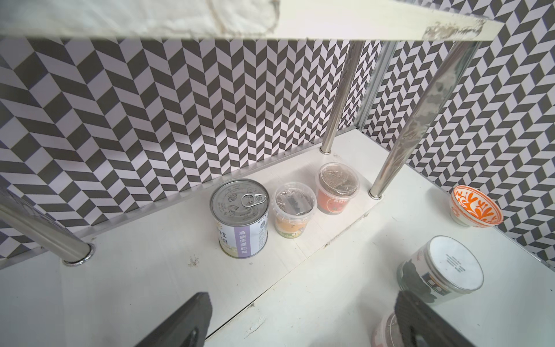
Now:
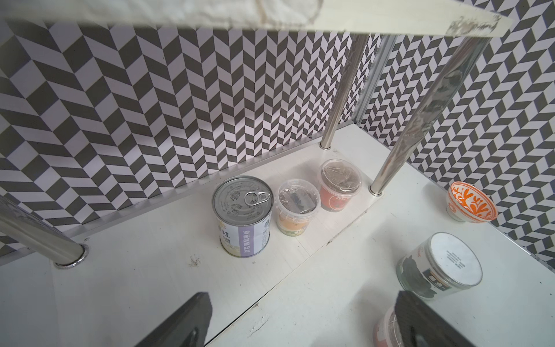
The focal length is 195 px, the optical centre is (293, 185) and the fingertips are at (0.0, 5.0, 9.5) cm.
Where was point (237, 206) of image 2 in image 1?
[234, 208]
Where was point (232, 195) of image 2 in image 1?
[229, 197]
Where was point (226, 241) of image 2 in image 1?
[223, 241]
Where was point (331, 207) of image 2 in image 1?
[329, 210]
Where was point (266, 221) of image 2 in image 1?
[262, 222]
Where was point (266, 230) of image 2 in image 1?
[262, 231]
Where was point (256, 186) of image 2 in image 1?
[253, 188]
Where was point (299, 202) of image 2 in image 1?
[296, 204]
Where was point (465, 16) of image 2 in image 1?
[442, 22]
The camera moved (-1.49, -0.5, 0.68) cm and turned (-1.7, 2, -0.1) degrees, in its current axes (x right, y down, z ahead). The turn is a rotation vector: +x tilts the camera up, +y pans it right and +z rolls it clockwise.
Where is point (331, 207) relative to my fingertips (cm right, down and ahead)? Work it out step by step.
Same point in image 1: (329, 210)
Lens distortion: small
Corrected for the turn = (329, 210) rotated by (1.7, -2, 0.1) degrees = (322, 204)
Shift in x = 322 - 331 = -9 px, too small to triangulate
Depth ≈ 35.3 cm
Right of the camera ≈ 6.8 cm
Down from the camera ≈ 3.7 cm
Offset = (right, down, depth) - fingertips = (6.8, 3.7, 35.3) - (0.0, 5.0, 9.5) = (6.8, -1.3, 25.8) cm
Would closing now pinch that exact spot? no
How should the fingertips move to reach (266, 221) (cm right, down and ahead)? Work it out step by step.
Same point in image 1: (262, 222)
Lens distortion: small, but non-square pixels can throw off triangulation
Depth ≈ 24.6 cm
Right of the camera ≈ -3.4 cm
Down from the camera ≈ 4.2 cm
Offset = (right, down, depth) - fingertips = (-3.4, 4.2, 24.6) - (0.0, 5.0, 9.5) = (-3.4, -0.8, 15.1) cm
Would closing now pinch that exact spot? no
